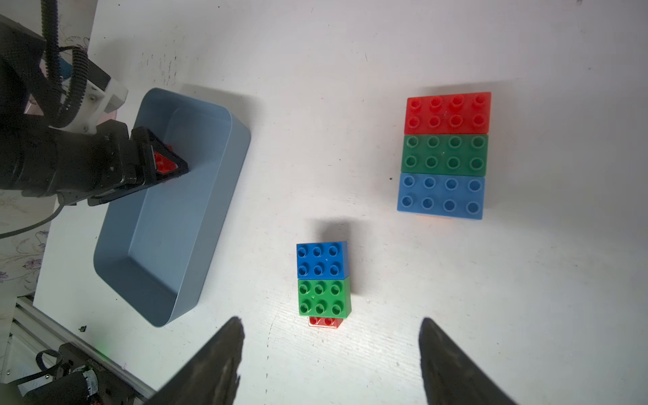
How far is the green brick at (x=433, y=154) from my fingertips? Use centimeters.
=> 15.7 cm
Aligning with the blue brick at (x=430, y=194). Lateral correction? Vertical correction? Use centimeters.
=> 8.6 cm right / 0.9 cm up
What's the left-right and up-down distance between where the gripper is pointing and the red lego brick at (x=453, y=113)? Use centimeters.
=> 10.5 cm right / 6.4 cm up
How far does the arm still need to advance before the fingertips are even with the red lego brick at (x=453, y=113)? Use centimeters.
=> 13.9 cm
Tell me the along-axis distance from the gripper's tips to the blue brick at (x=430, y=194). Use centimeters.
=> 10.8 cm
